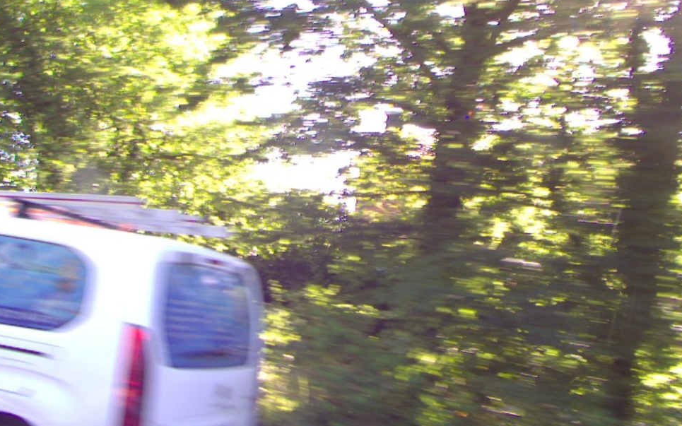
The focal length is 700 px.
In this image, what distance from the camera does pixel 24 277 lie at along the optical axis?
12.0 ft

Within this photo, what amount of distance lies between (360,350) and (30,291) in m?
3.43

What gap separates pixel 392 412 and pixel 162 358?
3.48 meters

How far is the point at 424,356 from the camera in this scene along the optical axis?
7.57 metres

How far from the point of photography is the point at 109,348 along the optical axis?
340 centimetres

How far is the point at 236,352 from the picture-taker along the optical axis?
167 inches

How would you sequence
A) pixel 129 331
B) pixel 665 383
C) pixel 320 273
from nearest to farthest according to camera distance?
pixel 129 331
pixel 665 383
pixel 320 273

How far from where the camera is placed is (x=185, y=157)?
13.3m

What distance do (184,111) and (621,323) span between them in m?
4.15

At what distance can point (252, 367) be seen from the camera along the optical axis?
4.56 metres

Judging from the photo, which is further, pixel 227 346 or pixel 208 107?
pixel 208 107

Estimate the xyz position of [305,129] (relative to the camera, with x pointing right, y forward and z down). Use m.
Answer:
(-0.41, 7.95, -0.89)

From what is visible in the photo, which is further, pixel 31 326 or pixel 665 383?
pixel 665 383

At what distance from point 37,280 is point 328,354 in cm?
340

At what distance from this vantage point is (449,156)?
7333mm

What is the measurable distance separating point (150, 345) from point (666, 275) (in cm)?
367

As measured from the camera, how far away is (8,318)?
362 centimetres

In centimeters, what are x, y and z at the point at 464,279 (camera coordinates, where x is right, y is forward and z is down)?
(108, 633, 57)

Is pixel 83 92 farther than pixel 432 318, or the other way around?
pixel 83 92

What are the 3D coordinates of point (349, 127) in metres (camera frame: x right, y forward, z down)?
(0.07, 7.64, -0.87)

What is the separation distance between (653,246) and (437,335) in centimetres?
281

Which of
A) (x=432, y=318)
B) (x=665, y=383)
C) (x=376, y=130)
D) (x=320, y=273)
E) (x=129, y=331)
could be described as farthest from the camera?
(x=320, y=273)

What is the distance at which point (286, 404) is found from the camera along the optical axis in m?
9.05
